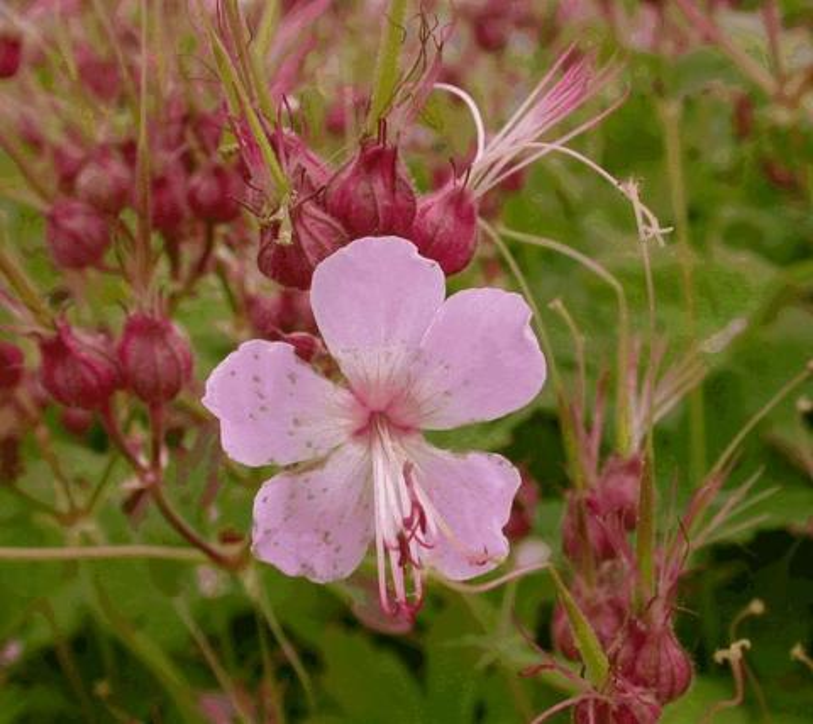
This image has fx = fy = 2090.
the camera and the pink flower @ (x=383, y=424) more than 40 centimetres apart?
No.
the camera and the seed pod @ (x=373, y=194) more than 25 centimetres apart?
No.
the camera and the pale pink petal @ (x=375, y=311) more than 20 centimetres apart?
No.
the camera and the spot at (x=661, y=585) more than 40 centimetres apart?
No.
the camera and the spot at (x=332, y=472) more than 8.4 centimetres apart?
Yes.
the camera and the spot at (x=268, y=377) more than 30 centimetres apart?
No.
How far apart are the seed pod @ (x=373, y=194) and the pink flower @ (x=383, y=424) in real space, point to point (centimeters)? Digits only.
2.3
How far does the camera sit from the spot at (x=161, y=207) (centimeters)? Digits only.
23.7
